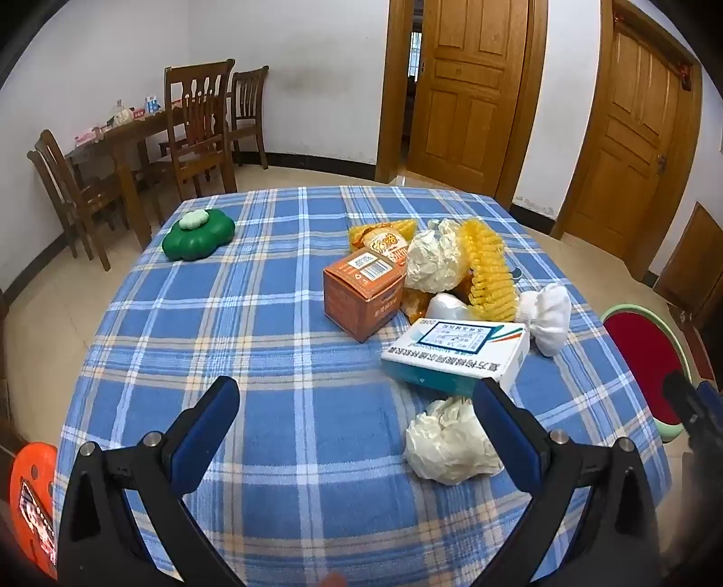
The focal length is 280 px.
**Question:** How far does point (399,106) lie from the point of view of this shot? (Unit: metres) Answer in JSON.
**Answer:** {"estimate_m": 1.58}

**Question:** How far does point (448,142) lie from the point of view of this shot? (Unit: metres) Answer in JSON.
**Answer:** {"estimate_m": 1.79}

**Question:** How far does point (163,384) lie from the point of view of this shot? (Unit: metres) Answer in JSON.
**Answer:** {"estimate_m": 0.17}

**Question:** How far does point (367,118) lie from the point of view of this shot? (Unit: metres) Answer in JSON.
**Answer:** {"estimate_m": 1.61}

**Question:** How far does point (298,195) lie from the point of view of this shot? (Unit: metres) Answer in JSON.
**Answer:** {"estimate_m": 0.40}

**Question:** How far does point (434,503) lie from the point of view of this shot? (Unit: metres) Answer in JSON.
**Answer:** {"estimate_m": 0.13}

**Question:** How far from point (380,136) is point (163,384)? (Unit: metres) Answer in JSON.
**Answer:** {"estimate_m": 1.93}

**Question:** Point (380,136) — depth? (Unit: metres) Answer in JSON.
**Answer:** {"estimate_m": 1.67}

